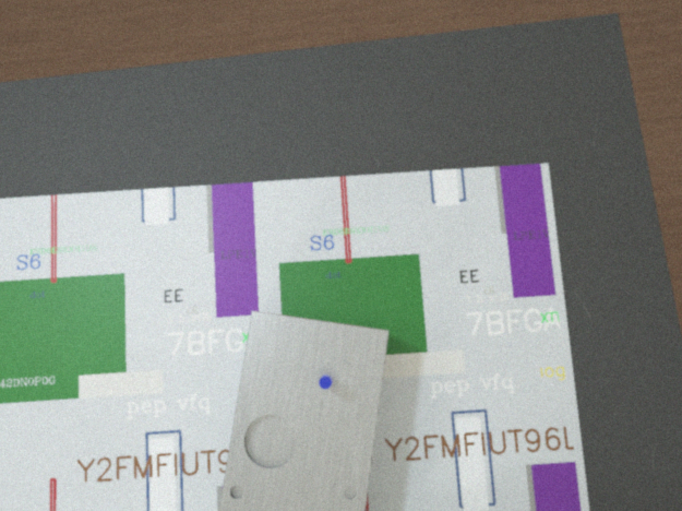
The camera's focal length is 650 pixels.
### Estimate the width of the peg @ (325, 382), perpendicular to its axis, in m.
Approx. 0.009 m

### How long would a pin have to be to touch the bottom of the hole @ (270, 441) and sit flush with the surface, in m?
Approx. 0.007 m

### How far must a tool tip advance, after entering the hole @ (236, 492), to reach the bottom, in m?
Approx. 0.006 m

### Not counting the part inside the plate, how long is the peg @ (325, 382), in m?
Approx. 0.030 m

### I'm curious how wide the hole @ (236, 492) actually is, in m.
Approx. 0.010 m

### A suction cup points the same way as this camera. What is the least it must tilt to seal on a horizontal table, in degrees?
Approx. 8 degrees

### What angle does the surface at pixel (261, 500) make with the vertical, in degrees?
Approx. 90 degrees

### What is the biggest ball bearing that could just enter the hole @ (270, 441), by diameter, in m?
Approx. 0.039 m

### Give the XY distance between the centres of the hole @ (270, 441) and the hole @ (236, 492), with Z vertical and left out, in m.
Approx. 0.044 m

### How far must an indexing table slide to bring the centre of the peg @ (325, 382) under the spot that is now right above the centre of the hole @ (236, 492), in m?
Approx. 0.104 m

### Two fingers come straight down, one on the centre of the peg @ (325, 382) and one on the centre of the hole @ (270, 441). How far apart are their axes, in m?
Approx. 0.061 m

